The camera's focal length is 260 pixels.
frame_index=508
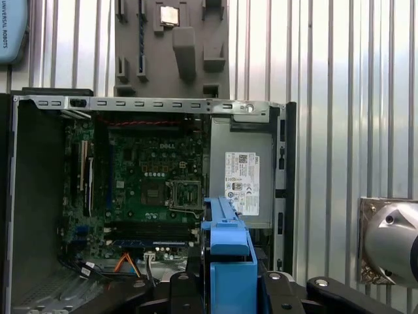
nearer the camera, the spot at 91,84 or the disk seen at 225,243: disk seen at 225,243
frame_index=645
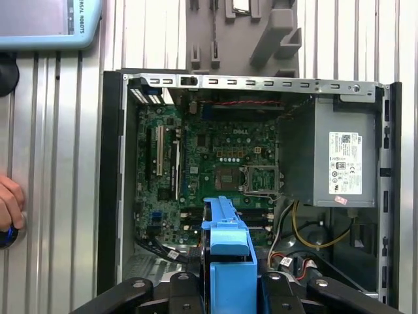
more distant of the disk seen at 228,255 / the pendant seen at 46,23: pendant
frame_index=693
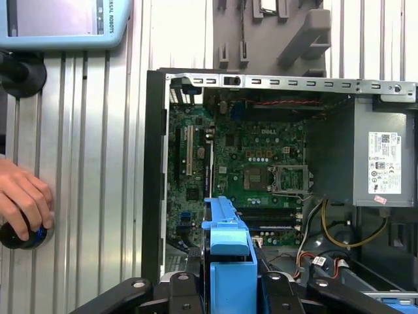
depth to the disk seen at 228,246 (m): 0.12
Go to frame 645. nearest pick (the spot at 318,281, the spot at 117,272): spot at 318,281
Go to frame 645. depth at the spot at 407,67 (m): 0.49
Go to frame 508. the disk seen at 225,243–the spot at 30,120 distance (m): 0.34
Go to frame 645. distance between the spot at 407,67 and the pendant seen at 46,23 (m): 0.67
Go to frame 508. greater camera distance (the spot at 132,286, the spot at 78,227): spot at 78,227
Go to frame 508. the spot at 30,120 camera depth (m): 0.34
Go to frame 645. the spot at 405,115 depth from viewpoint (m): 0.49
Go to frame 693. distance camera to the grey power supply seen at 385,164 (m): 0.32
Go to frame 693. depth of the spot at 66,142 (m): 0.47
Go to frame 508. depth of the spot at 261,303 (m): 0.11
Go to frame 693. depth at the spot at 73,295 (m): 0.46
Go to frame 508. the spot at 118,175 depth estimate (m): 0.46
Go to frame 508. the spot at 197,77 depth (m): 0.47
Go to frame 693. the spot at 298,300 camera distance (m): 0.09
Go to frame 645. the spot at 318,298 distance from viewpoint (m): 0.11
